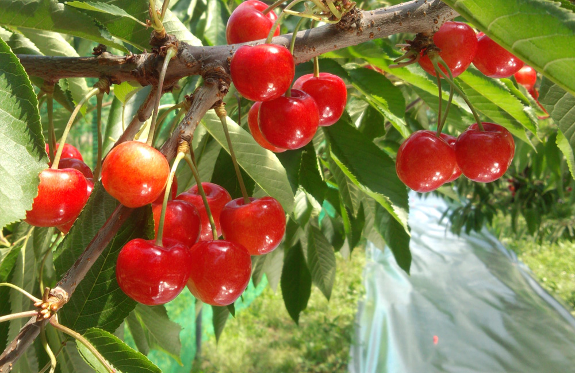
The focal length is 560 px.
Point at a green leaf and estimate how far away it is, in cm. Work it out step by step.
Pixel: (102, 272)
Opposite edges: (88, 327), (110, 197)
Size in pixels = √((110 - 88)² + (327 - 197)²) = 132 px
True size ≈ 4.5 cm
Distance from the camera = focal length × true size / size in pixels = 560 × 4.5 / 132 = 19.1 cm
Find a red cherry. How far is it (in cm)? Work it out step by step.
Pixel: (153, 270)
Opposite edges: (115, 275), (191, 265)
Size in pixels = √((191 - 115)² + (275 - 265)²) = 77 px
True size ≈ 2.4 cm
Distance from the camera = focal length × true size / size in pixels = 560 × 2.4 / 77 = 17.5 cm
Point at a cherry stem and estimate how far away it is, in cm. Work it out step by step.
Pixel: (158, 93)
Opposite edges: (148, 144), (171, 46)
Size in pixels = √((171 - 148)² + (144 - 46)²) = 101 px
True size ≈ 3.2 cm
Distance from the camera = focal length × true size / size in pixels = 560 × 3.2 / 101 = 17.7 cm
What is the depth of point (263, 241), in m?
0.200
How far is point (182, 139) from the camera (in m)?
0.177
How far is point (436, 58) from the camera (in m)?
0.215
